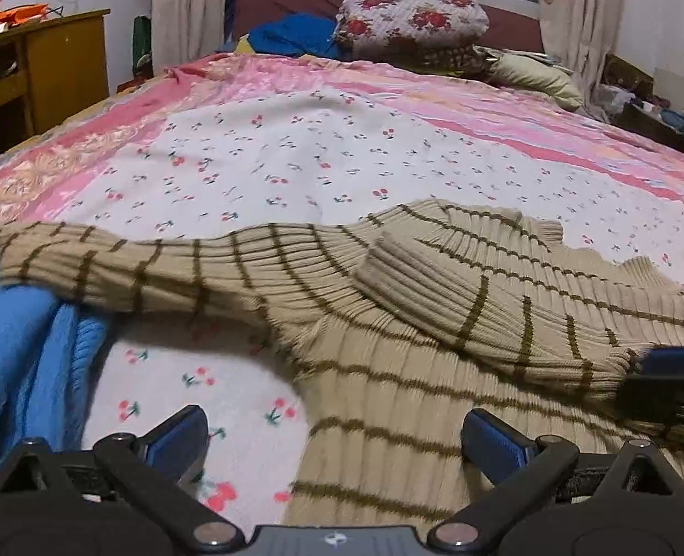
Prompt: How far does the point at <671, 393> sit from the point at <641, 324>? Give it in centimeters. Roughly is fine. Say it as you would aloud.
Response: Ten centimetres.

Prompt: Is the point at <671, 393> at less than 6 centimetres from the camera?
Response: No.

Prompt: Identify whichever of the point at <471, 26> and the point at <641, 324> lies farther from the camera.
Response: The point at <471, 26>.

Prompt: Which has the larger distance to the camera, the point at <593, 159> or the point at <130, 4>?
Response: The point at <130, 4>.

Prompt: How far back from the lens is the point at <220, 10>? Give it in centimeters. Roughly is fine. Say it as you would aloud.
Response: One hundred seventy-two centimetres.

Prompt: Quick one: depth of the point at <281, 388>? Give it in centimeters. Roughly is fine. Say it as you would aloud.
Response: Seventeen centimetres.

